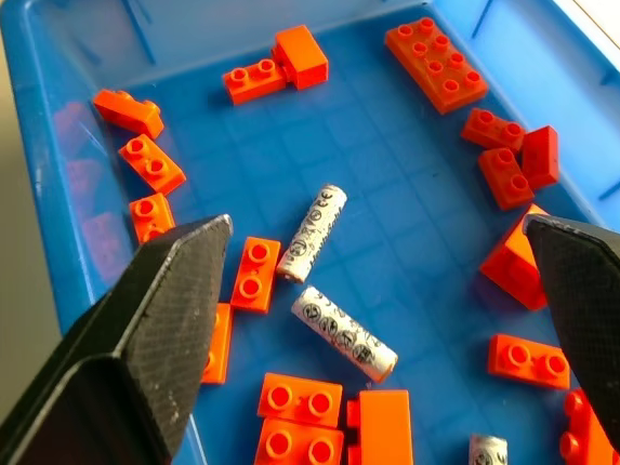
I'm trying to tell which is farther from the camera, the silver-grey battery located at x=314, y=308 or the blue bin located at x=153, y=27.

That would be the blue bin.

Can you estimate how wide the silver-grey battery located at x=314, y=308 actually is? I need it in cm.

About 1.3 centimeters across.

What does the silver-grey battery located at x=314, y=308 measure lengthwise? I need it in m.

Approximately 0.047 meters.

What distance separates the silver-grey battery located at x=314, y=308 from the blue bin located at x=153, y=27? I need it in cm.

About 16.0 centimeters, straight-line.

